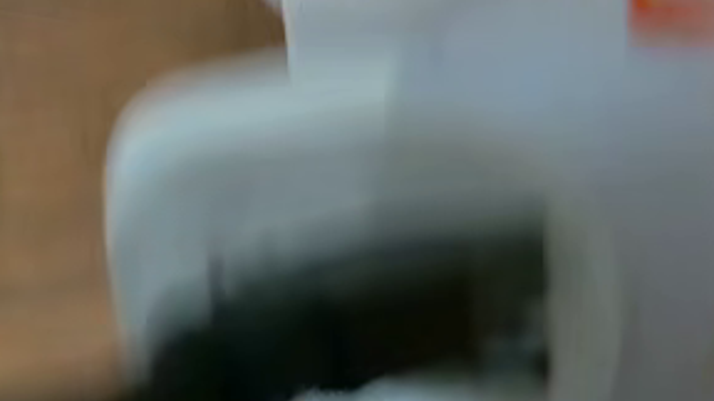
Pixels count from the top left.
how about the surface at 18,149, is it farther than 0.3 meters from the camera
[A] No [B] Yes
A
how about the surface at 65,68, is it farther than 0.4 meters from the camera
[A] Yes [B] No
B
how about the surface at 397,50, is it farther than 0.05 meters from the camera
[A] No [B] Yes
B
how about the surface at 516,157, is it farther than 0.1 meters from the camera
[A] Yes [B] No
B
how about the surface at 343,55, is it farther than 0.2 meters from the camera
[A] Yes [B] No
B
how about the surface at 35,350, is it farther than 0.3 meters from the camera
[A] No [B] Yes
A
Any idea how far the surface at 343,55 is from the surface at 462,268?
[A] 0.084 meters [B] 0.048 meters
B
Estimate depth: the surface at 462,268.
[A] 0.069 meters [B] 0.144 meters
A
